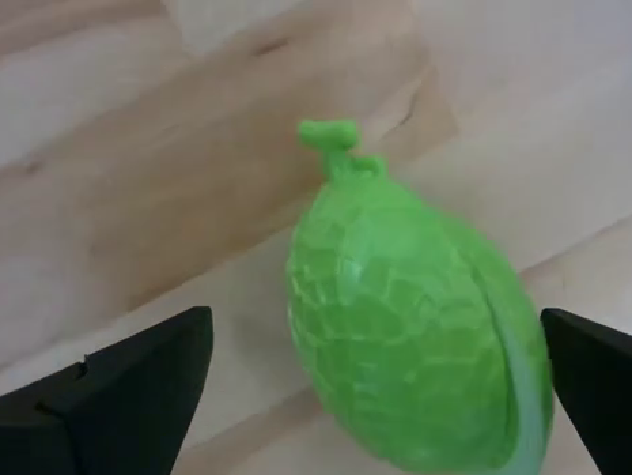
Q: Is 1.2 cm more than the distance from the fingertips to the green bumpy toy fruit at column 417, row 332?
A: no
